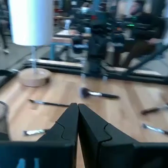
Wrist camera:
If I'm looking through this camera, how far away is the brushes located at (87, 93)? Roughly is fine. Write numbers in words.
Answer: Fifty-nine centimetres.
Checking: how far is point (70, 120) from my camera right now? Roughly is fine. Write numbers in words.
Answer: Eight centimetres.
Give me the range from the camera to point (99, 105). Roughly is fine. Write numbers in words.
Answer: Fifty-three centimetres.
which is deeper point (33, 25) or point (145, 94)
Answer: Point (145, 94).
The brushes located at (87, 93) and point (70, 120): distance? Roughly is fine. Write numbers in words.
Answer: Fifty-one centimetres.
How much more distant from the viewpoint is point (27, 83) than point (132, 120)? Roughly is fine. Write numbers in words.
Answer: Twelve centimetres.
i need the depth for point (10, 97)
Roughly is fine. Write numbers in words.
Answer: Fifty-one centimetres.
